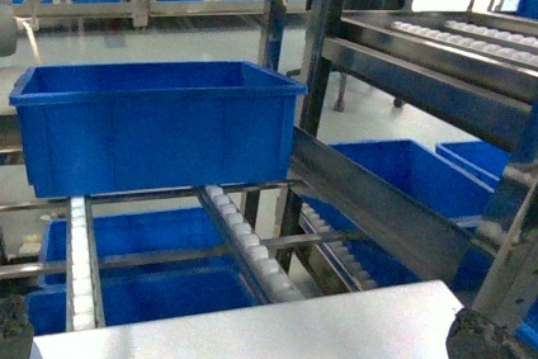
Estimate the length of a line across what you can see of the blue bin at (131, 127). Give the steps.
True size ≈ 43.1 cm
Edges: (21, 132), (292, 120)
Size in pixels = √((292 − 21)² + (132 − 120)²) = 271 px
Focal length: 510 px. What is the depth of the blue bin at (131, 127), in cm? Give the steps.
Depth = focal length × true size / size in pixels = 510 × 43.1 / 271 = 81.1 cm
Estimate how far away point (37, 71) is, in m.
0.97
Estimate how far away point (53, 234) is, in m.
1.16
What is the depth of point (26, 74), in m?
0.92
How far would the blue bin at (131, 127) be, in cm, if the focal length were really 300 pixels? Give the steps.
Depth = focal length × true size / size in pixels = 300 × 43.1 / 271 = 47.7 cm
